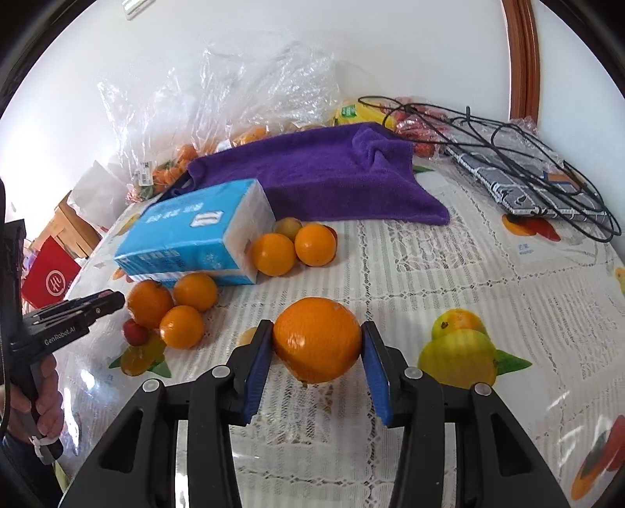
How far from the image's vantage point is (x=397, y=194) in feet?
0.669

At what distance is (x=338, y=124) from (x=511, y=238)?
0.326 metres

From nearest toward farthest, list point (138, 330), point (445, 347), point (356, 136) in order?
point (445, 347)
point (138, 330)
point (356, 136)

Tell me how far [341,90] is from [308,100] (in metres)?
0.101

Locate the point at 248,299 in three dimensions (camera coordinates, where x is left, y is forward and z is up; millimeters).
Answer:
(54, 187, -27)

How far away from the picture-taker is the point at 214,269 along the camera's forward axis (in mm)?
180

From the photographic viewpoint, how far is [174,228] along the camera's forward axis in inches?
6.89

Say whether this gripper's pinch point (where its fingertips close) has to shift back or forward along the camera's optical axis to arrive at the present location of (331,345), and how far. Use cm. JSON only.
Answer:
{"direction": "back", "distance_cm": 3.4}

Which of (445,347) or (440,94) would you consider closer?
(445,347)

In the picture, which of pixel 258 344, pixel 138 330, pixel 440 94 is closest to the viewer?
pixel 258 344

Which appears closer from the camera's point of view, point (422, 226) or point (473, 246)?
point (473, 246)

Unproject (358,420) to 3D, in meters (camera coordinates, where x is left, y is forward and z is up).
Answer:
(-0.023, 0.108, -0.083)

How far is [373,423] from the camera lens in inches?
4.12

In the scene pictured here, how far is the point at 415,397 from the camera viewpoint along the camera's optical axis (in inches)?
2.48

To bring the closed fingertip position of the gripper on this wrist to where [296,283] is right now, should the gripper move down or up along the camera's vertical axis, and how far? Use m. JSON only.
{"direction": "up", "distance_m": 0.022}

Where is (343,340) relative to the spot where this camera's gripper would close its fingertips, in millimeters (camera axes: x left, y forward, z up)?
(-10, -32, 5)

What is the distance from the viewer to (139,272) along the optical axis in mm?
198

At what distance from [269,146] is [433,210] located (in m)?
0.306

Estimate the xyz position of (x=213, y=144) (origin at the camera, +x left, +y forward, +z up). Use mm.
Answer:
(213, 421, 249)

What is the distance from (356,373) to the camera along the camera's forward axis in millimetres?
130

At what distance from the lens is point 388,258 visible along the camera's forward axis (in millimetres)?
186

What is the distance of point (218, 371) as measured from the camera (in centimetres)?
7.2

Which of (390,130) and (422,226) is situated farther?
(390,130)

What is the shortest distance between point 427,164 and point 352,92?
10.56 inches

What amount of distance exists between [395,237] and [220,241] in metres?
0.141

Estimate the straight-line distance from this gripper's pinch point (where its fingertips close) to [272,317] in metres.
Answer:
0.052

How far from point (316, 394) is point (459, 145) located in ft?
1.054
